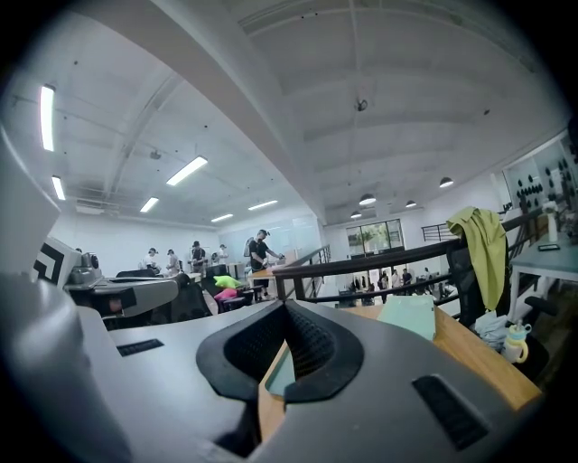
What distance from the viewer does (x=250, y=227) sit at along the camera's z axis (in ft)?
20.415

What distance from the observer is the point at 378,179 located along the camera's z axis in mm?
4931

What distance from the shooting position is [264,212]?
614.7 cm

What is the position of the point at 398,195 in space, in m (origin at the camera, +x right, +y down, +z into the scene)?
(5.528, -1.829, 5.479)

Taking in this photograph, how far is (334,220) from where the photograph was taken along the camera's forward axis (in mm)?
6719

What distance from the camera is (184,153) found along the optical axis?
8.413 ft

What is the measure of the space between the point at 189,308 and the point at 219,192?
4.777 m

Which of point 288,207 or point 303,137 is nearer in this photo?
point 303,137

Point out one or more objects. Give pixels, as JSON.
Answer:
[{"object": "tray", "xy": [279, 371]}]

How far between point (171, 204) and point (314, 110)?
5981 millimetres

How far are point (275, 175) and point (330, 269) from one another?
171.28 inches

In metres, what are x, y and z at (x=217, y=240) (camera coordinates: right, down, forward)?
(-3.506, 0.360, 6.529)

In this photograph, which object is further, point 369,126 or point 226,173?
point 226,173

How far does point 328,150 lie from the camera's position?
132.55 inches

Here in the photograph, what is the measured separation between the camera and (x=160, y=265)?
3.991 meters

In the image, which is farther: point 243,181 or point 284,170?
point 243,181

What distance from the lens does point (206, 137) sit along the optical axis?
2.333 m

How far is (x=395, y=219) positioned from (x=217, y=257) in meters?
8.847
